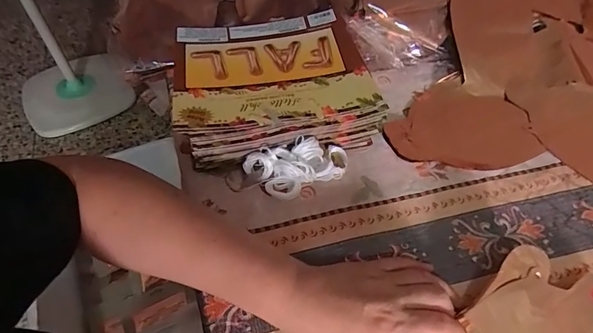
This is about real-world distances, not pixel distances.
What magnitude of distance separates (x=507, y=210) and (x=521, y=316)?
0.110 m

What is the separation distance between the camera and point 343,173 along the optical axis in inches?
15.99

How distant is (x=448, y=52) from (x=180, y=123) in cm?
34.6

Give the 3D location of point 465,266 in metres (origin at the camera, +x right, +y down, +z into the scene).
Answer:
(0.153, 0.091, 0.354)

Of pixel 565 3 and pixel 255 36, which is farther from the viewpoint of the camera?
pixel 565 3

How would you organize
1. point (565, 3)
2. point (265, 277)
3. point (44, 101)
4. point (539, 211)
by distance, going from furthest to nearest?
point (44, 101), point (565, 3), point (539, 211), point (265, 277)

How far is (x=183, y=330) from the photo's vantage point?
0.721 metres

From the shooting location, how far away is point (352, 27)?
471 millimetres

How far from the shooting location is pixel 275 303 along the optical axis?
0.955ft

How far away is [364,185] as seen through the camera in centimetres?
40.6

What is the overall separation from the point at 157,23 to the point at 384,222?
369mm

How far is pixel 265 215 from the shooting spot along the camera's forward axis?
1.260ft

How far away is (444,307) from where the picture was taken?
0.963ft

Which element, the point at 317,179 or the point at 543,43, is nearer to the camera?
the point at 317,179

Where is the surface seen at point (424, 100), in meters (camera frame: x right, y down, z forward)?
(0.156, -0.080, 0.474)

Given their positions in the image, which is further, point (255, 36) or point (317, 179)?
point (255, 36)

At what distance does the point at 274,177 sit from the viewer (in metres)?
0.396

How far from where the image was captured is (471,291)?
34.0cm

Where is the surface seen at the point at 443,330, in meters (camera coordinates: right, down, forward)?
(0.104, 0.117, 0.277)

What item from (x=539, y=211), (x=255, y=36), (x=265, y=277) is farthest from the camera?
(x=255, y=36)

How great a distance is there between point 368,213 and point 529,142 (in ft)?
0.681

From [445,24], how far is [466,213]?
0.251 meters
